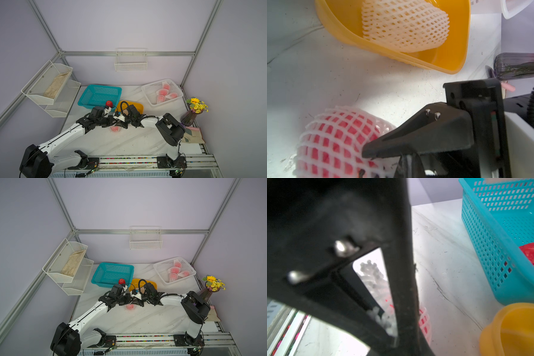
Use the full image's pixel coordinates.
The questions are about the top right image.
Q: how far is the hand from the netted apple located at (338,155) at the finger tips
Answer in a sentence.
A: The netted apple located at (338,155) lies roughly 5.2 cm from the fingertips.
